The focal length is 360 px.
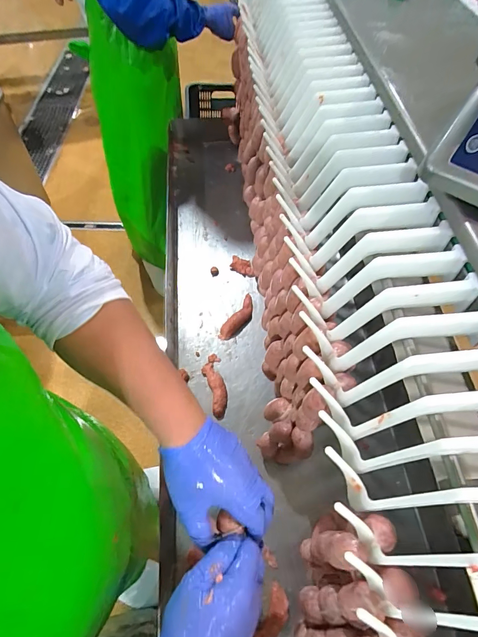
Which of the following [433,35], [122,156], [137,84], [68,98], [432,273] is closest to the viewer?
[432,273]

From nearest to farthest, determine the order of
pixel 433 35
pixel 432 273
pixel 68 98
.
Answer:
pixel 432 273, pixel 433 35, pixel 68 98

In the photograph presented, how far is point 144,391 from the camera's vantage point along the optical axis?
357mm

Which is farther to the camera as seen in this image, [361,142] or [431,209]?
[361,142]

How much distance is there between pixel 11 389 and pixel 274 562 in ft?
1.67

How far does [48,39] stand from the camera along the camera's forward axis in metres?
2.10

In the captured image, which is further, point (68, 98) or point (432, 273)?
point (68, 98)

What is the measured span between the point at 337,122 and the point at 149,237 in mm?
990

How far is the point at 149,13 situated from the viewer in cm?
79.0

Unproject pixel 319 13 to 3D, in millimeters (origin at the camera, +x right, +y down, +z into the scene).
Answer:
(159, -602, 710)

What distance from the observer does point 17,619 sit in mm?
226

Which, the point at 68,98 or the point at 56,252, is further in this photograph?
the point at 68,98

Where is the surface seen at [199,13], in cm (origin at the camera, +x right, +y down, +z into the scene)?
(-9.4, -73.4, 86.5)

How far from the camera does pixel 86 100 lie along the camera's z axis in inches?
93.30

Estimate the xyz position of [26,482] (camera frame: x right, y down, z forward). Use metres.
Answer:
(-0.139, 0.108, 0.236)

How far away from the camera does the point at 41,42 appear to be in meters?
2.17

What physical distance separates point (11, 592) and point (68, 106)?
2.62m

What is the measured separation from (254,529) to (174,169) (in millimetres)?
946

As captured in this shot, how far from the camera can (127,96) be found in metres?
0.99

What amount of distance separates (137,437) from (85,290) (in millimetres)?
1031

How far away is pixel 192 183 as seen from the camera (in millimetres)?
1069

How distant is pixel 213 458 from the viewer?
1.200 ft

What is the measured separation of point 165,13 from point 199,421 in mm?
953
